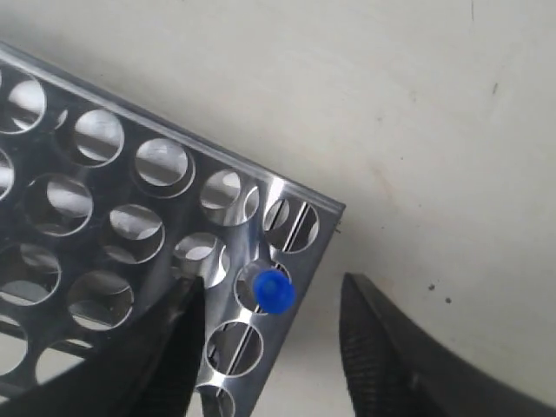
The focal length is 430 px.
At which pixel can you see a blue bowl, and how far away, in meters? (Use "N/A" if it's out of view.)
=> N/A
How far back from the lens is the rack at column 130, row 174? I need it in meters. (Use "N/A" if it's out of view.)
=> 0.149
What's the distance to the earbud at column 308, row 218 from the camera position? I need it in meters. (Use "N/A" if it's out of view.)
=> N/A
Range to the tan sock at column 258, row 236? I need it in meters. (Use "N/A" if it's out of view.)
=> N/A
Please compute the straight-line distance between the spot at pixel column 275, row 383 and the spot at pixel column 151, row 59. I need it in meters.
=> 0.204
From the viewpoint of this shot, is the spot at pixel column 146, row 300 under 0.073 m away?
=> no
